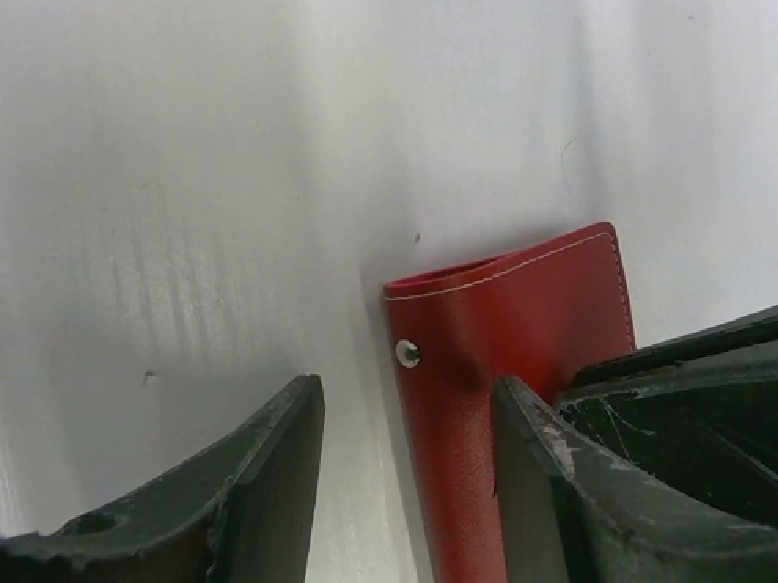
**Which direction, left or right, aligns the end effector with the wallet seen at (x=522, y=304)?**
The answer is right.

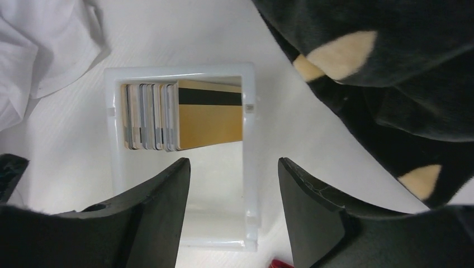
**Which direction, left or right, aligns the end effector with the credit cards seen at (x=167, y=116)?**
The answer is left.

